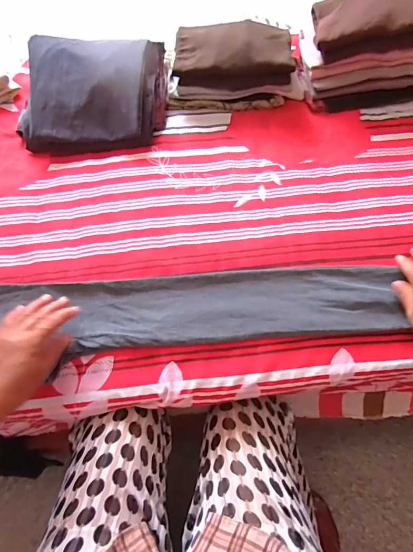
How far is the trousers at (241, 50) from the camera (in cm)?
72.7
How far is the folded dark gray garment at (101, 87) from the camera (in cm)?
71.4
